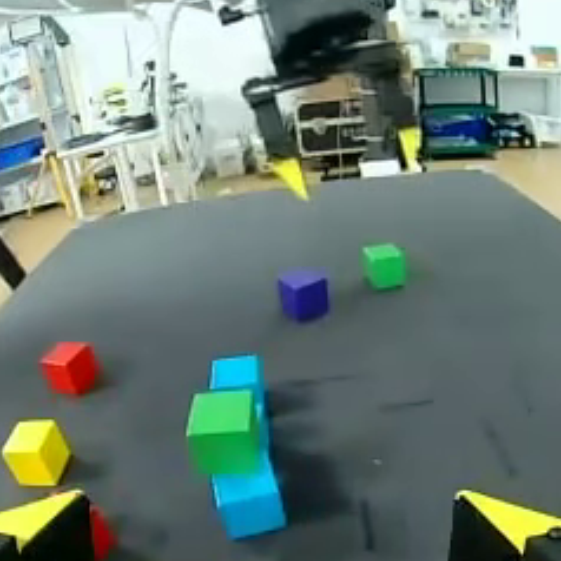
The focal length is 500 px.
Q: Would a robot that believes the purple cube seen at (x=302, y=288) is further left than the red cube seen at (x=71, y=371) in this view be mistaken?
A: yes
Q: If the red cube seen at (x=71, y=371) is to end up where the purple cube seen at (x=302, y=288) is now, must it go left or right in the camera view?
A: right
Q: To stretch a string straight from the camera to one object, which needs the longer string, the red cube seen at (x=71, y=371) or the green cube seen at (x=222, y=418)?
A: the red cube
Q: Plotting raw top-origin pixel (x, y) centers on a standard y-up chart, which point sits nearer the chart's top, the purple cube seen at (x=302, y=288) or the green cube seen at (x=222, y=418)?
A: the green cube
